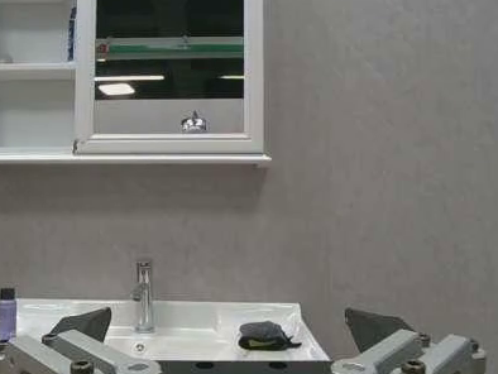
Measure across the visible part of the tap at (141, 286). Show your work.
Actual size ~ 18.6 cm
Endpoints: (140, 259), (143, 331)
Apparent size = sqrt((143 - 140)**2 + (331 - 259)**2) = 72 px
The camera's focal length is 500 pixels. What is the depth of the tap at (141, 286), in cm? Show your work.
Distance = focal length * actual size / apparent size = 500 * 18.6 / 72 = 129.2 cm
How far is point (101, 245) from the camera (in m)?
1.346
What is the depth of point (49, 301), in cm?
133.8
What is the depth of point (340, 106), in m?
1.325
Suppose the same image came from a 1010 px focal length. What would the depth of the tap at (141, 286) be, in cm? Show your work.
Distance = focal length * actual size / apparent size = 1010 * 18.6 / 72 = 260.9 cm
